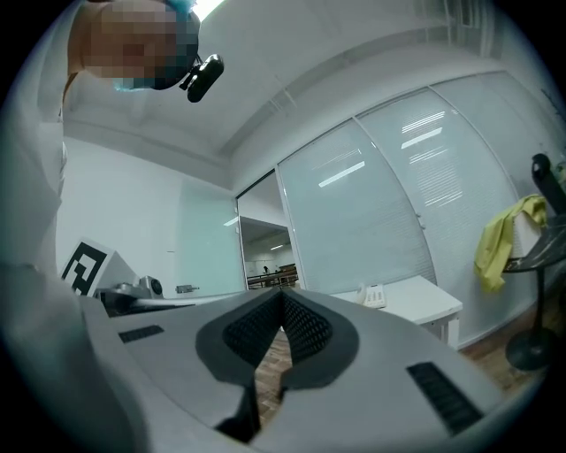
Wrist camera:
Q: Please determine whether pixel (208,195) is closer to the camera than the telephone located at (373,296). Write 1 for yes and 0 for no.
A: 0
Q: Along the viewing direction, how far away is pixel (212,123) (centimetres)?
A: 169.7 cm
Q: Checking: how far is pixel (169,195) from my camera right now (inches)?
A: 49.3 in
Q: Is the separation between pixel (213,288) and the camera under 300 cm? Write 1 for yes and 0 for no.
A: 1
